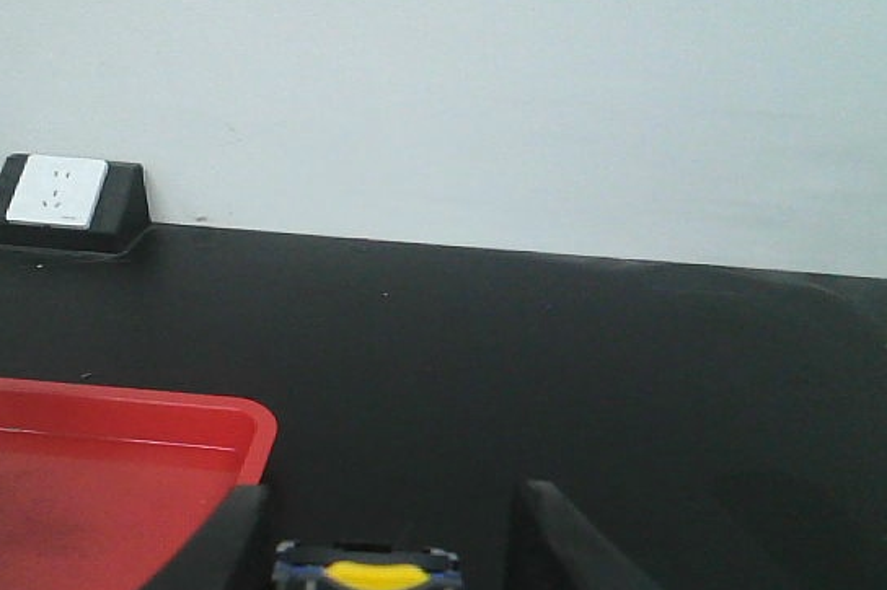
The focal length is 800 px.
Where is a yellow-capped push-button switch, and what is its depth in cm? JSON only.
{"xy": [370, 579], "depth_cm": 10.6}
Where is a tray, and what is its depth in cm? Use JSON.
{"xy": [30, 502], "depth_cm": 52.1}
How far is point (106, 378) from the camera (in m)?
0.65
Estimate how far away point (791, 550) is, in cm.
51.6
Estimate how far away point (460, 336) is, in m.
0.73
